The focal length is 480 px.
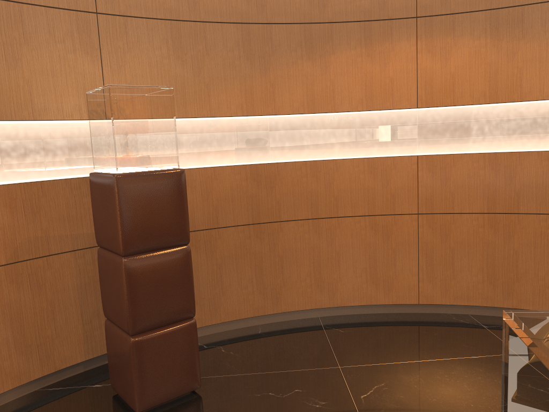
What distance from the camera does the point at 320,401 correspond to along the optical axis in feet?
9.85

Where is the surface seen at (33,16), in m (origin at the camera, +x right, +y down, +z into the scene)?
(-1.58, -1.24, 3.11)

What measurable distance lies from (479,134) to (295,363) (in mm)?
2411

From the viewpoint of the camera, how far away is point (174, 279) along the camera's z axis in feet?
9.72

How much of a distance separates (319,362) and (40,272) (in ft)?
6.79

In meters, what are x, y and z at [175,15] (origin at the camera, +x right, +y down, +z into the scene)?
(-0.77, -1.47, 3.67)

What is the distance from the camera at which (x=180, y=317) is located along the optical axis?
3023 mm

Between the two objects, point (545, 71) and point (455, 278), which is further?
point (455, 278)

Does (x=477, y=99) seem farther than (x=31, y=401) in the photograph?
Yes

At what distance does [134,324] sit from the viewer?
2.83 meters

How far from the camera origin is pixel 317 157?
164 inches

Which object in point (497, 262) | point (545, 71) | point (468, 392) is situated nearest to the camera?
point (468, 392)

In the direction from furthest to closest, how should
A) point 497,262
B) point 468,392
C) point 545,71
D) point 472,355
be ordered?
point 497,262 > point 545,71 > point 472,355 > point 468,392

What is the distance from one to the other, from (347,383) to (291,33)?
2769 millimetres

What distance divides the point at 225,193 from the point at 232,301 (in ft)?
3.09

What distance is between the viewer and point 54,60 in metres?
3.22

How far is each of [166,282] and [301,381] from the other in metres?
1.17

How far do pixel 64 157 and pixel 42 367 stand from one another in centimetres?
146

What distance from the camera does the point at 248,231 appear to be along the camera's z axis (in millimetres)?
4101

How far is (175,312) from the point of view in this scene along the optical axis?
299 cm

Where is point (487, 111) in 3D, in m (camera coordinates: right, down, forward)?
(1.77, -0.78, 3.95)

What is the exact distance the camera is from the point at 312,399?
3.02 metres

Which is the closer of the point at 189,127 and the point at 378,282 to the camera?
the point at 189,127
